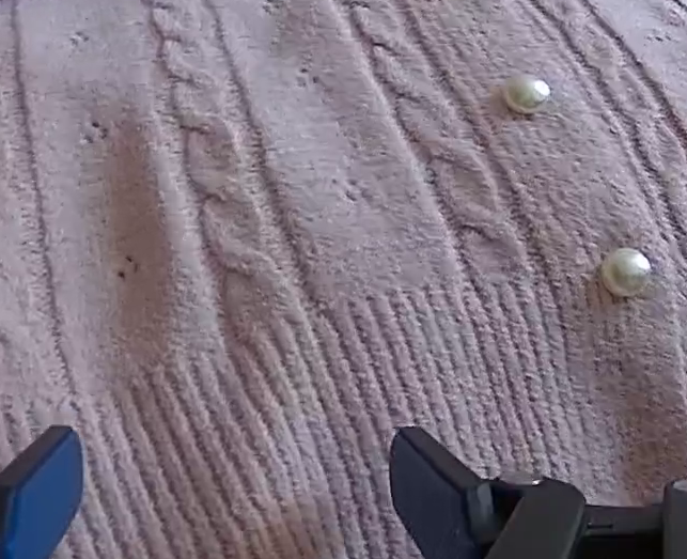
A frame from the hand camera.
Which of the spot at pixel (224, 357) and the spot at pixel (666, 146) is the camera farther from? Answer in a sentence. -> I'd go with the spot at pixel (666, 146).
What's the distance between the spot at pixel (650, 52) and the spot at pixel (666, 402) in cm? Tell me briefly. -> Somewhere around 13.5 centimetres.
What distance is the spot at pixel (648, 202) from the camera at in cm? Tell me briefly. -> Approximately 22.6 centimetres.
